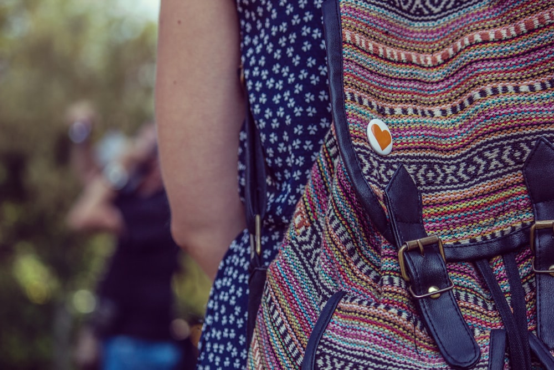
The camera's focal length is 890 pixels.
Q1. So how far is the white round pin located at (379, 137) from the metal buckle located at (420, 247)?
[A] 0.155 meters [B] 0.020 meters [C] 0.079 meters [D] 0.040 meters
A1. [C] 0.079 meters

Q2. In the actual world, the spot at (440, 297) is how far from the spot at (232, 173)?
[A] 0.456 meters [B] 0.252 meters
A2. [B] 0.252 meters

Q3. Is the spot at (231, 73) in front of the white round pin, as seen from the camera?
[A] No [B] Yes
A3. [A] No

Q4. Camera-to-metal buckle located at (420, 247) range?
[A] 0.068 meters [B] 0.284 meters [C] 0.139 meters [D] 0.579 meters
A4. [D] 0.579 meters

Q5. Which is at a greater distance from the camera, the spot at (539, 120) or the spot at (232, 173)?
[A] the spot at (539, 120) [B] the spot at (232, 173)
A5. [B] the spot at (232, 173)

